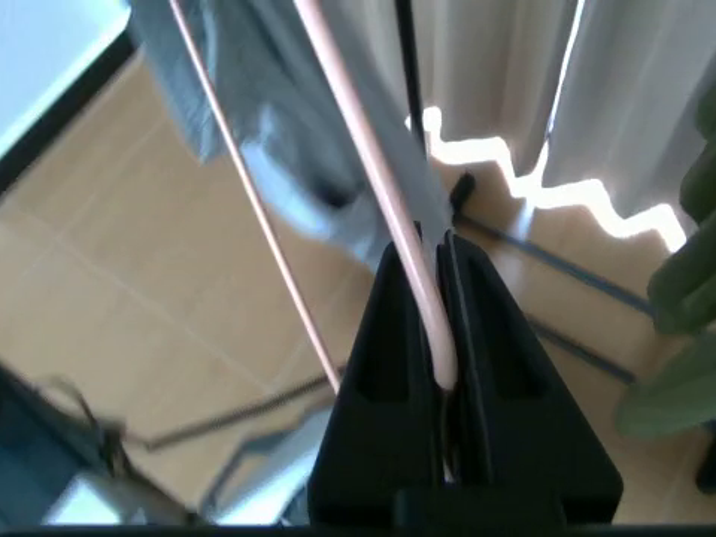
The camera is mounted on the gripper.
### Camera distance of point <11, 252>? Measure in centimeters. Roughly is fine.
Roughly 141 centimeters.

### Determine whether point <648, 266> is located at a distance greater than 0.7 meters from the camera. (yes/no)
yes

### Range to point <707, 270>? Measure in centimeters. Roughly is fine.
The depth is 46 centimeters.

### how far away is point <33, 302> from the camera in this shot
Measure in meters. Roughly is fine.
1.34 meters from the camera.

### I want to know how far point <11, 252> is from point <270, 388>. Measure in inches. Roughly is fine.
Straight line: 34 inches.

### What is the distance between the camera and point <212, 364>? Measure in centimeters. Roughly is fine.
I'd say 117 centimeters.

